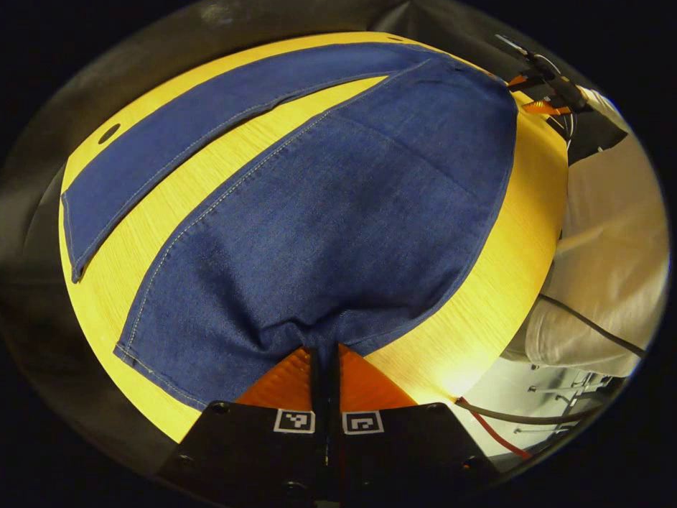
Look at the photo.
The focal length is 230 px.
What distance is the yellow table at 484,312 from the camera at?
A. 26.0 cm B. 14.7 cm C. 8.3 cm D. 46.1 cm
B
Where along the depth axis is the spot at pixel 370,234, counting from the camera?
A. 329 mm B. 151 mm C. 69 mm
B
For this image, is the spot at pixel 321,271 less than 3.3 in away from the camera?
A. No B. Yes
A
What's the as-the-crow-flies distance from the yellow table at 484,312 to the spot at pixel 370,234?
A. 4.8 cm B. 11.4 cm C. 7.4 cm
B
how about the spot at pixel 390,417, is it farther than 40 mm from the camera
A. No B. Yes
B
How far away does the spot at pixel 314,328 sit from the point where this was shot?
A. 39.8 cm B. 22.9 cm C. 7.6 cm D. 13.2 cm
D
